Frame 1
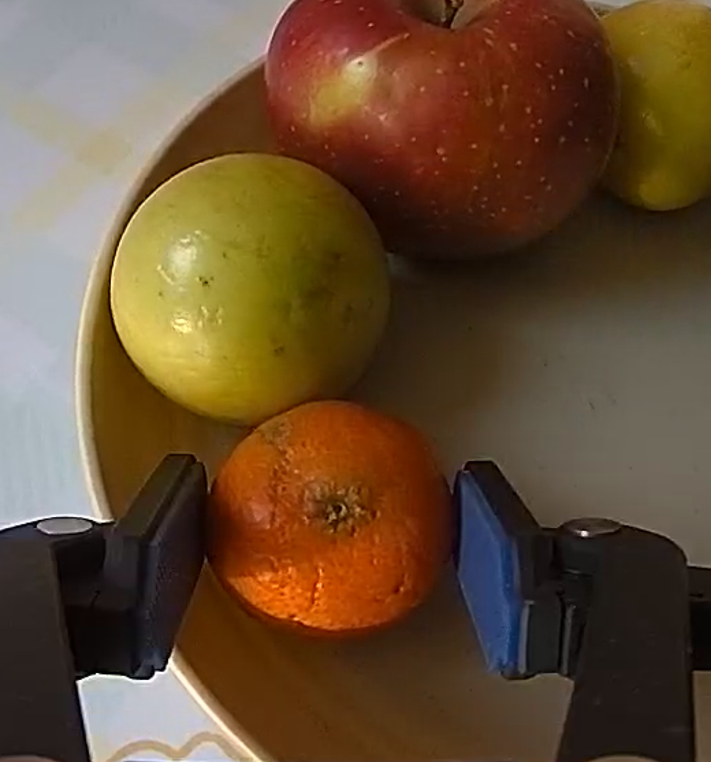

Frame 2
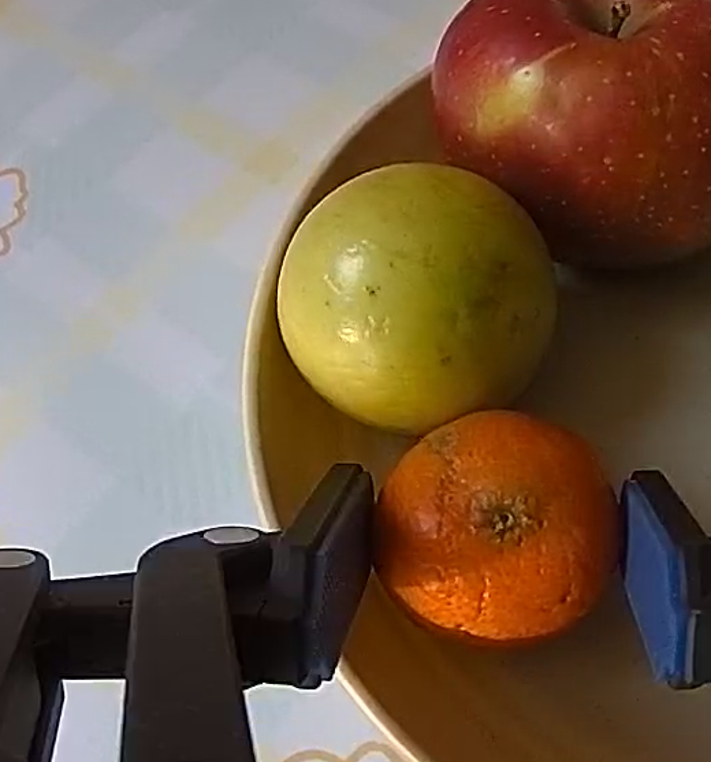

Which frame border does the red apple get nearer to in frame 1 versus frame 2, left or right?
left

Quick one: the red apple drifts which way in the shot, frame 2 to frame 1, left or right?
left

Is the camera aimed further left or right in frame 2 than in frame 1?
left

